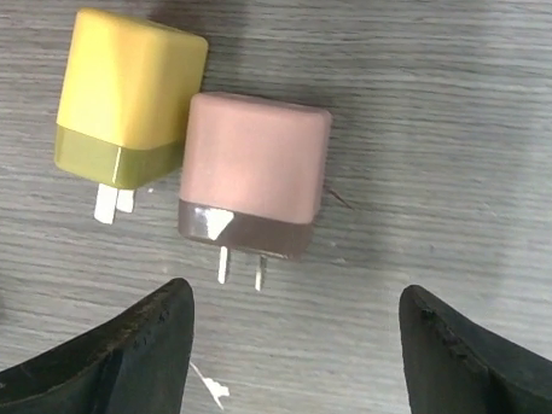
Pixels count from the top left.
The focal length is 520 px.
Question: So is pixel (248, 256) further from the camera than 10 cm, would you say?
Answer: Yes

